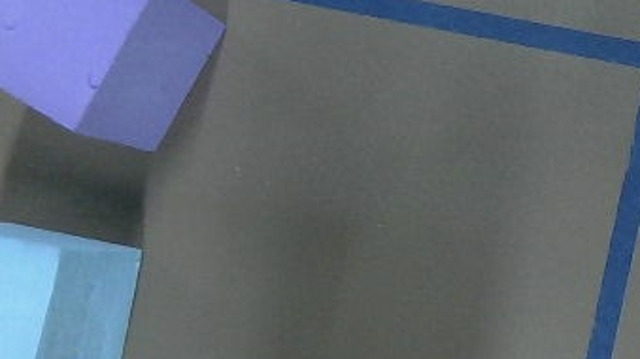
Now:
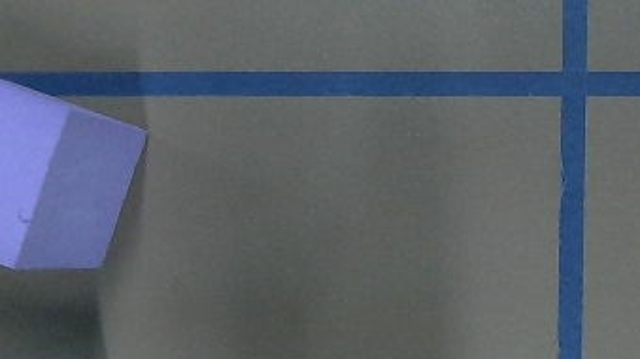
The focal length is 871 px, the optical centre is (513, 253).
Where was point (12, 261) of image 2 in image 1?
[73, 124]
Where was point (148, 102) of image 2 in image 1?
out of view
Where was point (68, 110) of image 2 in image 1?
out of view
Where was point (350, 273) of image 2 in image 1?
[400, 205]
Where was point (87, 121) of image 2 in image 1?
[171, 2]
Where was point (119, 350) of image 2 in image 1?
[157, 238]
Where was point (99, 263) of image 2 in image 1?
[154, 147]
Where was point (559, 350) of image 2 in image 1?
[594, 323]
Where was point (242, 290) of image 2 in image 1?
[290, 201]
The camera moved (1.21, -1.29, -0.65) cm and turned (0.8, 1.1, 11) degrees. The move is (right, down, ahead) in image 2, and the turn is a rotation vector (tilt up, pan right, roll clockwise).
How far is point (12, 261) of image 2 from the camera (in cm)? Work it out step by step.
Match in image 1: (73, 124)
Lens distortion: small
Without the rotation = (73, 124) rotated by (-0.8, -1.1, -11) degrees = (37, 224)
Shift in y = 224 - 261 = -37 px
Pixels from centre = 224 - 253 = -29 px
Depth = (focal length × move down - pixels from centre × move ahead) / shift = (871 × (-1.29) - (-29) × (-0.65)) / (-37) = (-1123.59 - 18.85) / (-37) = -1142.44 / (-37) = 30.9 cm
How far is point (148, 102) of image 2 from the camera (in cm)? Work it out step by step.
Match in image 1: out of view, so can't triangulate
Estimated depth ≈ 36.4 cm
